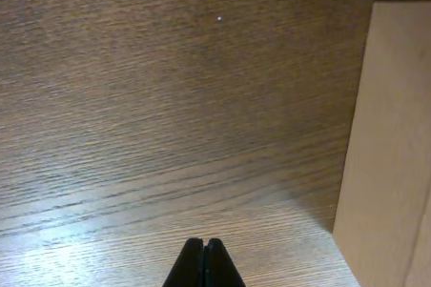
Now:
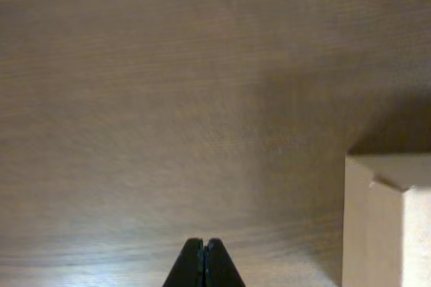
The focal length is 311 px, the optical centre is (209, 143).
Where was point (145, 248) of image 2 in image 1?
[7, 218]
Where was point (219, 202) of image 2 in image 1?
[118, 131]
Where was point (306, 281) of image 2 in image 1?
[277, 238]
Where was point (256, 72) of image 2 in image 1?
out of view
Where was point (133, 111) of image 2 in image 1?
out of view
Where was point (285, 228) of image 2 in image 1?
[240, 163]
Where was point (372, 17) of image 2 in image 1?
out of view
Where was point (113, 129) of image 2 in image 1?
out of view
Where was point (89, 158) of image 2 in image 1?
out of view
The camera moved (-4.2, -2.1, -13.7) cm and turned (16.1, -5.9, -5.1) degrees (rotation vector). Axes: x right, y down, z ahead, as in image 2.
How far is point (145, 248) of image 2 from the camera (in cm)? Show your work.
Same point in image 1: (7, 218)
Lens distortion: small
With the camera's turn undone = (7, 218) rotated by (-16.1, 5.9, 5.1) degrees = (22, 293)
Parallax in x = 22 - 145 = -123 px
Pixels from centre = 22 - 209 = -187 px
Depth = (focal length · move right - pixels from centre · move ahead) / parallax = (311 · (-4.2) - (-187) · (-13.7)) / (-123) = (-1306.2 - 2561.9) / (-123) = -3868.1 / (-123) = 31.4 cm
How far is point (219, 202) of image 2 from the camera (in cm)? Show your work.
Same point in image 1: (118, 131)
Lens distortion: small
With the camera's turn undone = (118, 131) rotated by (-16.1, 5.9, 5.1) degrees = (148, 212)
Parallax in x = 148 - 219 = -71 px
Pixels from centre = 148 - 209 = -61 px
Depth = (focal length · move right - pixels from centre · move ahead) / parallax = (311 · (-4.2) - (-61) · (-13.7)) / (-71) = (-1306.2 - 835.7) / (-71) = -2141.9 / (-71) = 30.2 cm
